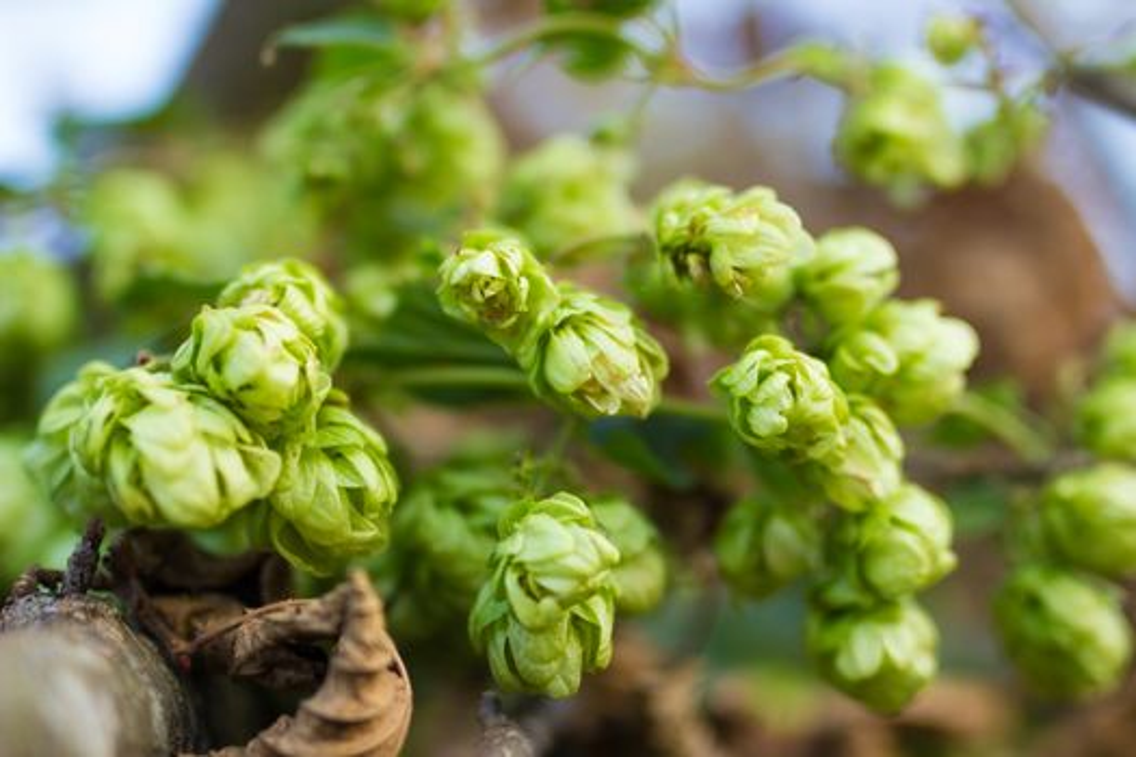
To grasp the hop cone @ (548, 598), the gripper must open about 2.0 centimetres.
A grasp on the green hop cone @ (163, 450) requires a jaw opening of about 2.1 centimetres.
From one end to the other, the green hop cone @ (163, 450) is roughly 3.4 centimetres.
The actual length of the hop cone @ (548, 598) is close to 3.0 centimetres.
